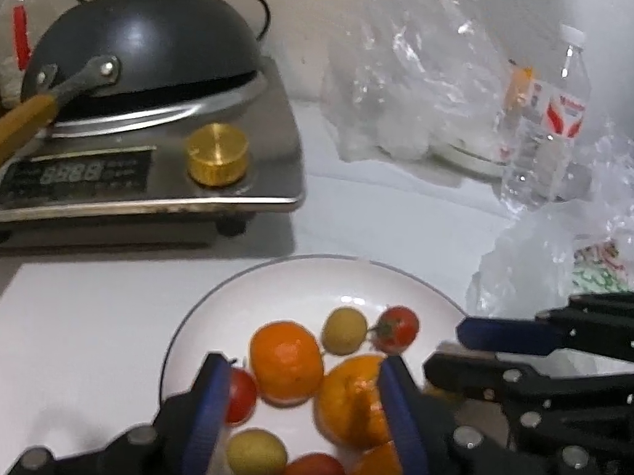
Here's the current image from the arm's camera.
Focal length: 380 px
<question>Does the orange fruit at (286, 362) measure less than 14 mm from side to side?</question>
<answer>no</answer>
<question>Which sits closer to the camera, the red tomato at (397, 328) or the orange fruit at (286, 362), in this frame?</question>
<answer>the orange fruit</answer>
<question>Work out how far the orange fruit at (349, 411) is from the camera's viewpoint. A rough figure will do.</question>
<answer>154 mm</answer>
